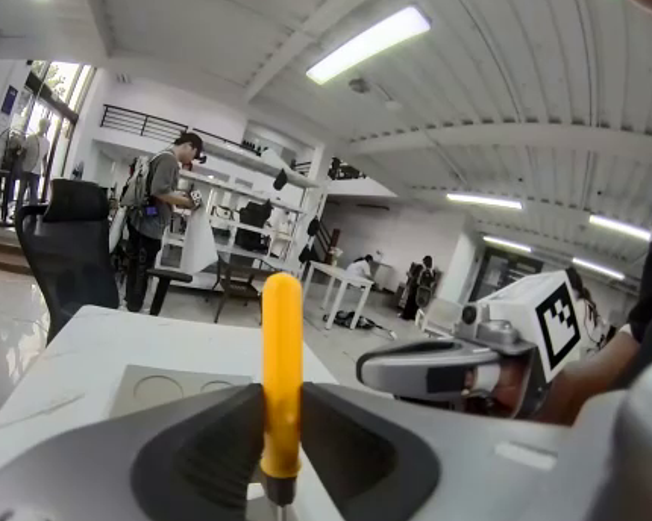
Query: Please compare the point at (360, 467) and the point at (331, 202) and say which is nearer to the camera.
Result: point at (360, 467)
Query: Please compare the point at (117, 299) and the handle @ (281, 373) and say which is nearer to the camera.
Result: handle @ (281, 373)
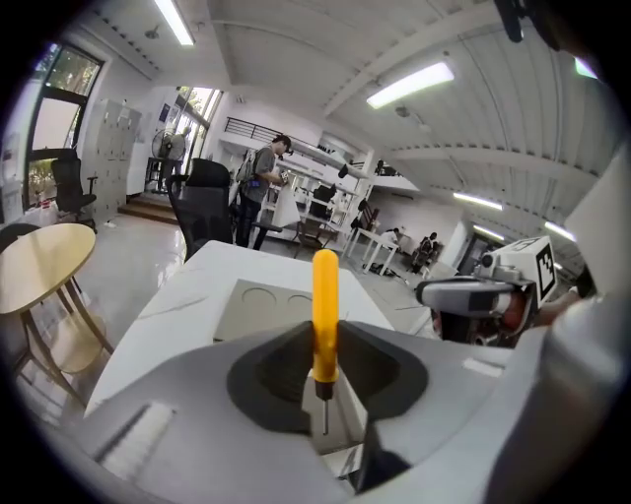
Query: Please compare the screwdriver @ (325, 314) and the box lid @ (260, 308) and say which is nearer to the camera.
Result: screwdriver
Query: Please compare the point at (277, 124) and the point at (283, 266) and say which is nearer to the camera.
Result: point at (283, 266)
